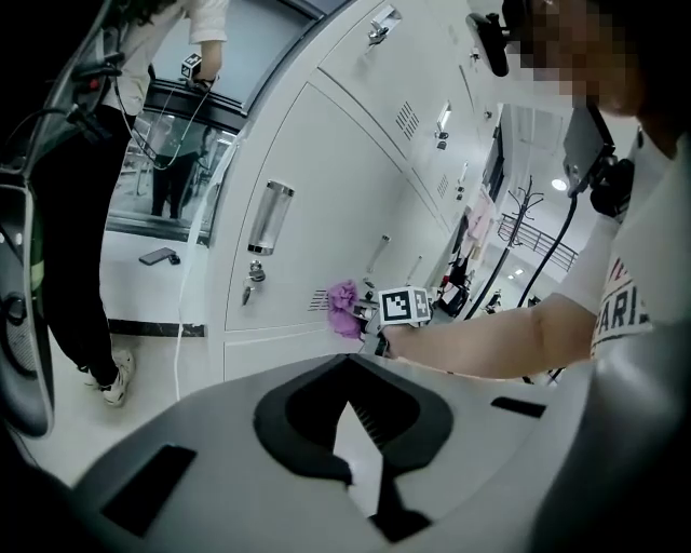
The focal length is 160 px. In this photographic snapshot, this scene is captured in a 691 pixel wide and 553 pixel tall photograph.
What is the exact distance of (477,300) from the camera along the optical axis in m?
1.31

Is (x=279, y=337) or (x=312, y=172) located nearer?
(x=312, y=172)

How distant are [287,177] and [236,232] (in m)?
0.10

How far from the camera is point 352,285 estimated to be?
0.40 metres

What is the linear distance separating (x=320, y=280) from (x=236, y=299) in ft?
0.55

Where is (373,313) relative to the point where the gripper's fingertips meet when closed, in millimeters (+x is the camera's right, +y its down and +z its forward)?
(45, 24, 213)

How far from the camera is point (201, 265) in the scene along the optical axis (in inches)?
25.36

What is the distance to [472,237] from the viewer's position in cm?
131.6

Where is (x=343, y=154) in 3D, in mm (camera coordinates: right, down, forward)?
(-5, -197, 231)

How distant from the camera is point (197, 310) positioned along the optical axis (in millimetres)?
599

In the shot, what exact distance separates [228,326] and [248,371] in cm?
17.3

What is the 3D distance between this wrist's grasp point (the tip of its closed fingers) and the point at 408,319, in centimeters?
19.3

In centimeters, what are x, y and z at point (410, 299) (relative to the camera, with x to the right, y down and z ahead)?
(11.4, 4.3, 27.8)

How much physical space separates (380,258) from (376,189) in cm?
19.4

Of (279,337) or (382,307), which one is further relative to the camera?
(279,337)

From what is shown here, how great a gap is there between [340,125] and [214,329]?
403 mm

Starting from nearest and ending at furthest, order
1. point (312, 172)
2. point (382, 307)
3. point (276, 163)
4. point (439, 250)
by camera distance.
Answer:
point (276, 163), point (312, 172), point (382, 307), point (439, 250)

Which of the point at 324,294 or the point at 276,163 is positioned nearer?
the point at 276,163

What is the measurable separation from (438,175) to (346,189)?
14.44 inches

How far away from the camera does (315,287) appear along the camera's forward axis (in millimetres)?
350

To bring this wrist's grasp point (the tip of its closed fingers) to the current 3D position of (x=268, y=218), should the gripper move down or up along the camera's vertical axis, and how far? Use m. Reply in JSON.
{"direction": "up", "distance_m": 0.136}

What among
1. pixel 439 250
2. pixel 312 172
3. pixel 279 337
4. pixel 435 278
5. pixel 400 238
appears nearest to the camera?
pixel 312 172

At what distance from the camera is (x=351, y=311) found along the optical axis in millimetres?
366

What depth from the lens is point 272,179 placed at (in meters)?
0.19

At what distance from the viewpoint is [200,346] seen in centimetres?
59.8

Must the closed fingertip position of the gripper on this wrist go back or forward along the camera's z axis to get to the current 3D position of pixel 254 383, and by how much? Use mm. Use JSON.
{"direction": "back", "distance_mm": 46}

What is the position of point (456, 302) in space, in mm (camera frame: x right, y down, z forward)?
(1560, 393, 2059)
